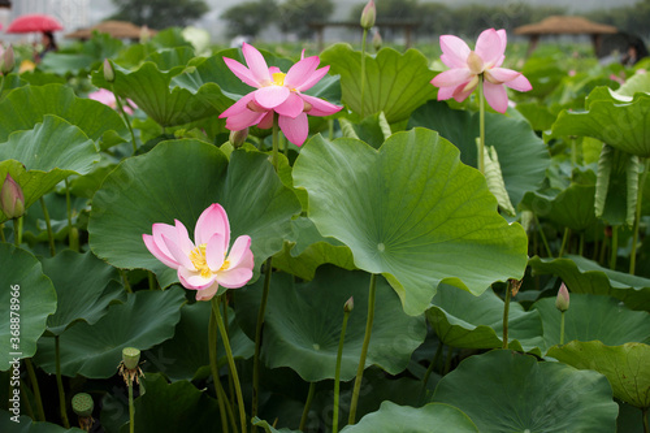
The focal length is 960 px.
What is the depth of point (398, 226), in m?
1.904
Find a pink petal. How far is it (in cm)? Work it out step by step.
Pixel: (256, 64)
Edges: (245, 42), (267, 83)
Size in pixels = √((267 - 245)² + (83 - 42)²) = 47 px
Physical size ≈ 9.1 cm
Distance from the camera = focal length · physical size / size in pixels = 960 · 9.1 / 47 = 185.9 cm
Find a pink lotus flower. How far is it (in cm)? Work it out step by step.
Pixel: (277, 95)
Edges: (228, 66), (341, 108)
Size in pixels = √((341 - 228)² + (108 - 66)²) = 121 px
Physical size ≈ 23.2 cm
Distance from the camera = focal length · physical size / size in pixels = 960 · 23.2 / 121 = 184.1 cm
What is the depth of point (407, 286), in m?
1.765
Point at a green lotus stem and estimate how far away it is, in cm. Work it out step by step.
Pixel: (259, 337)
Edges: (251, 415), (268, 258)
Size in pixels = √((268 - 251)² + (415 - 258)²) = 158 px
Physical size ≈ 32.7 cm
Distance from the camera = focal length · physical size / size in pixels = 960 · 32.7 / 158 = 198.7 cm
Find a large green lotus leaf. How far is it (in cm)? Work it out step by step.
Pixel: (411, 215)
Edges: (302, 155), (523, 272)
Size in pixels = √((523 - 302)² + (272 - 155)²) = 250 px
Physical size ≈ 49.2 cm
Distance from the camera = focal length · physical size / size in pixels = 960 · 49.2 / 250 = 188.9 cm
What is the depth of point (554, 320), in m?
2.291
